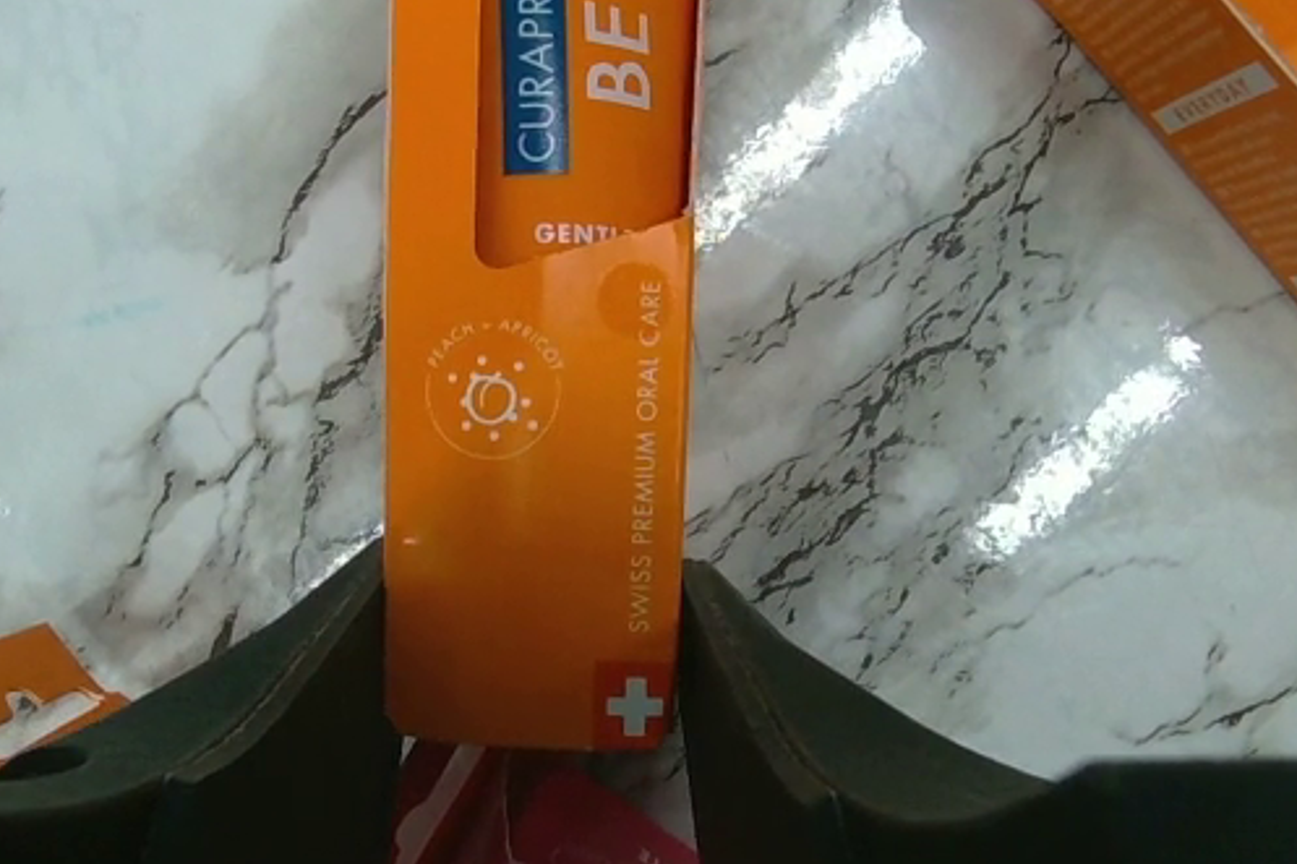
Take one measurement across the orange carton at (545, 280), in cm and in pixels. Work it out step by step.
Physical size ≈ 3.6 cm
Opposite edges: (383, 277), (694, 284)
Size in pixels = √((694 − 383)² + (284 − 277)²) = 311 px
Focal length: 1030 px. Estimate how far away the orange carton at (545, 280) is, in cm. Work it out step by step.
Distance = focal length × physical size / size in pixels = 1030 × 3.6 / 311 = 11.9 cm
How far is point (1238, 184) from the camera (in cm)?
13.6
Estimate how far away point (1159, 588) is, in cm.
14.9
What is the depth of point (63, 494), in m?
0.160
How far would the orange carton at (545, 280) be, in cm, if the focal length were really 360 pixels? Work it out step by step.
Distance = focal length × physical size / size in pixels = 360 × 3.6 / 311 = 4.2 cm
